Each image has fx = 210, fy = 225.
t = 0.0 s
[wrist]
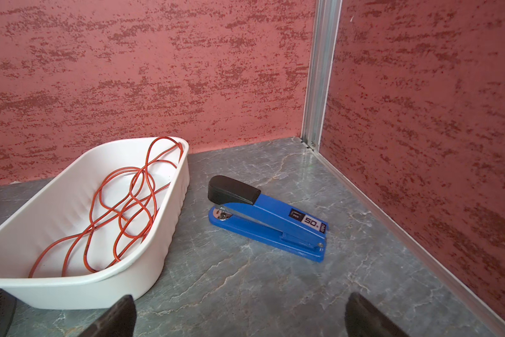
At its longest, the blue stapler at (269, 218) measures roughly 14.0 cm.
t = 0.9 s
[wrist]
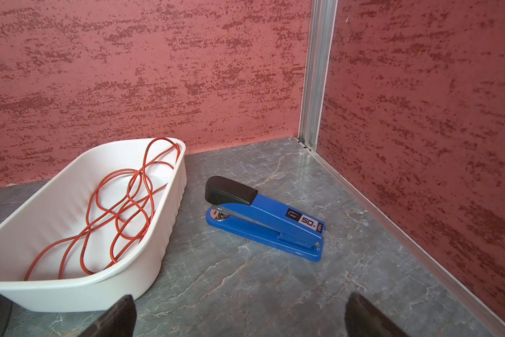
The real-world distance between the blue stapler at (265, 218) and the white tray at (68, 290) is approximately 18.2 cm.
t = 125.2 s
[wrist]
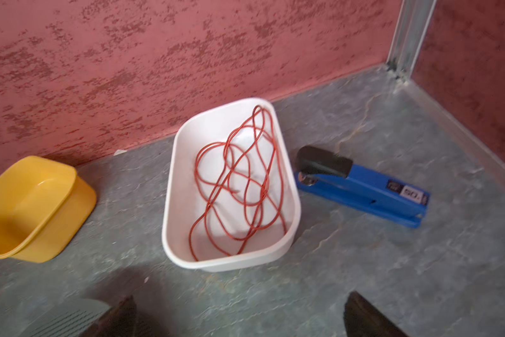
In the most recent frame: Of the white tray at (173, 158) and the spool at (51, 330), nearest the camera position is the spool.
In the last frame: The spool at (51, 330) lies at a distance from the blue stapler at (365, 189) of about 36.9 cm.
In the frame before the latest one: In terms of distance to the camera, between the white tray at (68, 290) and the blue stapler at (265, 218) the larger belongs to the blue stapler.
